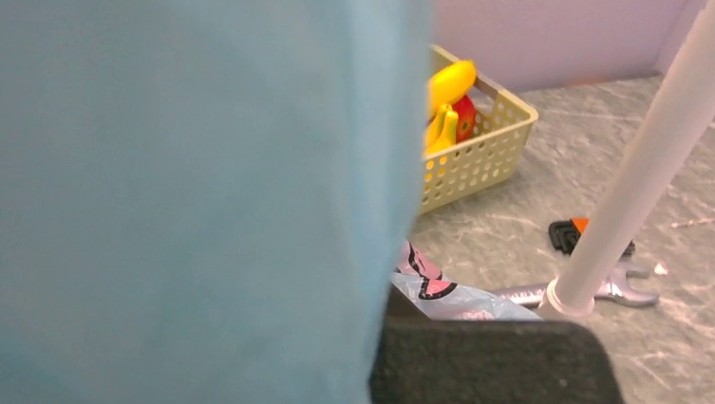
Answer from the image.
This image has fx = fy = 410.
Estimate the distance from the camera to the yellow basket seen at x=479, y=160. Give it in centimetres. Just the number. 40.6
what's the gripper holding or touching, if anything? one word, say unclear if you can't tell unclear
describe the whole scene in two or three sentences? A blurry light blue surface close to the camera covers the left half of the view. Behind it, a pale yellow basket with yellow and red fruit sits on a grey marbled surface against a pale purple wall. On the right, a white pole stands in front of a metal wrench and a small black and orange item, with a dark gripper part at the bottom.
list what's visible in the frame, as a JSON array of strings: ["light blue surface close to the camera", "pale yellow basket", "yellow fruit", "red fruit", "metal wrench", "black and orange object", "white pole", "plastic packaging with pink and black print", "black gripper part", "grey marbled surface", "pale purple wall"]
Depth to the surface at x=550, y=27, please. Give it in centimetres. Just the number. 57.7
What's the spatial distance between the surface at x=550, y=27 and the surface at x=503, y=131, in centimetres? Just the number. 29.6
